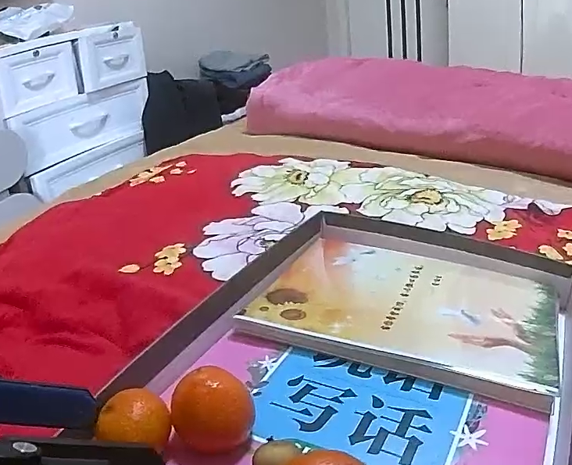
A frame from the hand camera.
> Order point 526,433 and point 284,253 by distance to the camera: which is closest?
Point 526,433
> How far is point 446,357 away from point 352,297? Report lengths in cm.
Roughly 8.9 centimeters
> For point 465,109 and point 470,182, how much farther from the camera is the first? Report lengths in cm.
Roughly 11.5 centimeters
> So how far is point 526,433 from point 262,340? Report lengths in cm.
Roughly 16.9 centimeters
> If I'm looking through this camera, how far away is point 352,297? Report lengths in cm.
Roughly 32.6 centimeters
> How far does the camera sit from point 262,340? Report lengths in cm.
Roughly 29.8 centimeters
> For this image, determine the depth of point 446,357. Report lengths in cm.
Roughly 25.3 centimeters
